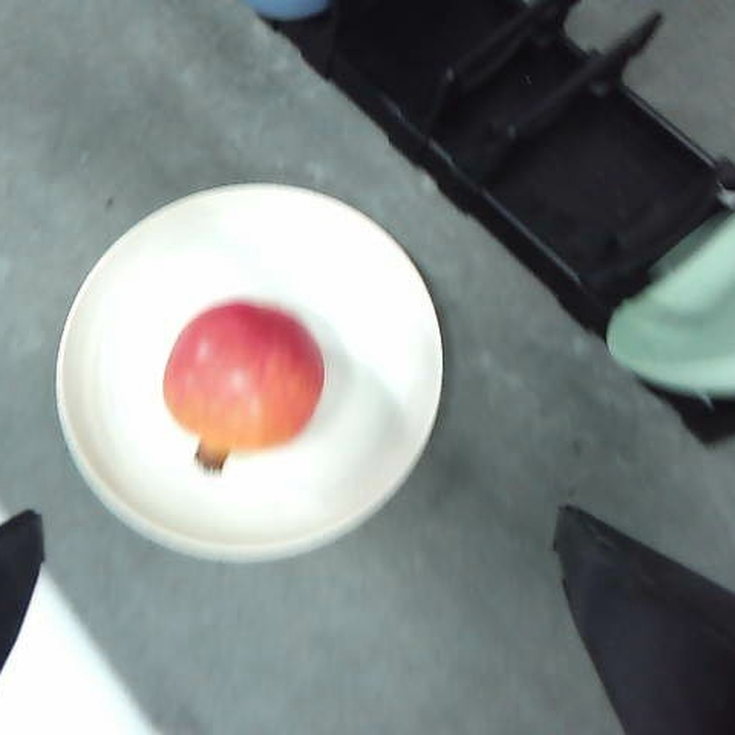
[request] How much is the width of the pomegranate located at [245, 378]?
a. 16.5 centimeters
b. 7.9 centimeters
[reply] b.
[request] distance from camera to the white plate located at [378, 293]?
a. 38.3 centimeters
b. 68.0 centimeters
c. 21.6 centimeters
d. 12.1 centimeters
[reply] a.
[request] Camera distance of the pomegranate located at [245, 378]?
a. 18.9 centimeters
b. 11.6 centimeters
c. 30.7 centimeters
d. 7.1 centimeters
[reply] c.
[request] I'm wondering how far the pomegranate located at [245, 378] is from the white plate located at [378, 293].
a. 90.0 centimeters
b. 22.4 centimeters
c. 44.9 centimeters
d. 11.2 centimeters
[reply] d.
